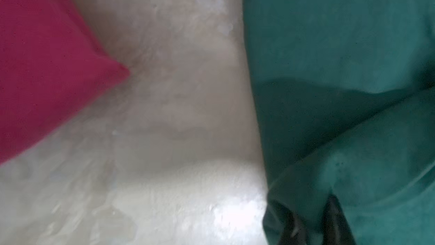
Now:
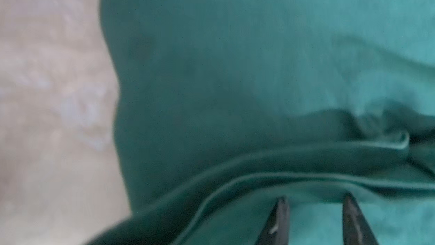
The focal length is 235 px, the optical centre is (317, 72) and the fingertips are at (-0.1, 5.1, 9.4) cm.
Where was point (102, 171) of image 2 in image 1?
[228, 52]
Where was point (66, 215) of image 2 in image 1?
[204, 85]
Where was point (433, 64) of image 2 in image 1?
out of view
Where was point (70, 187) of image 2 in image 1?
[205, 63]
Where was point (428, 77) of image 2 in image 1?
out of view
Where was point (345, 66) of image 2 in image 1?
out of view
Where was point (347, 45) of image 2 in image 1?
out of view
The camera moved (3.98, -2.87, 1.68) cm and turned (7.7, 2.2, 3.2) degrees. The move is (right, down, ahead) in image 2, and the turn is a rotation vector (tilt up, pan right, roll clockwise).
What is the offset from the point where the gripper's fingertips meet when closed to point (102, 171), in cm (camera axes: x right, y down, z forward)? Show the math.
In image 1: (228, 52)
Lens distortion: small
Corrected for the turn = (228, 52) rotated by (-7.7, -2.2, -3.2) degrees = (218, 89)
Disparity in x = 218 - 102 = 116 px
Pixels from centre = 218 - 317 = -99 px
Depth = (focal length × move right - pixels from centre × move ahead) / disparity = (235 × 3.98 - (-99) × 1.68) / 116 = (935.3 - (-166.32)) / 116 = 1101.62 / 116 = 9.5 cm
Right of the camera ≈ -8.7 cm
Down from the camera ≈ 3.7 cm
From the fingertips = (right, down, depth) - fingertips = (-8.7, 3.7, 9.5) - (-0.1, 5.1, 9.4) = (-8.6, -1.4, 0.1) cm
Between the fingers? no
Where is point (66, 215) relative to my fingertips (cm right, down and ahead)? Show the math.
In image 1: (204, 85)
Lens distortion: small
Corrected for the turn = (204, 85) rotated by (-7.7, -2.2, -3.2) degrees = (192, 125)
Disparity in x = 192 - 66 = 126 px
Pixels from centre = 192 - 317 = -125 px
Depth = (focal length × move right - pixels from centre × move ahead) / disparity = (235 × 3.98 - (-125) × 1.68) / 126 = (935.3 - (-210)) / 126 = 1145.3 / 126 = 9.1 cm
Right of the camera ≈ -9.8 cm
Down from the camera ≈ 5.2 cm
From the fingertips = (right, down, depth) - fingertips = (-9.8, 5.2, 9.1) - (-0.1, 5.1, 9.4) = (-9.7, 0.1, -0.3) cm
Between the fingers? no
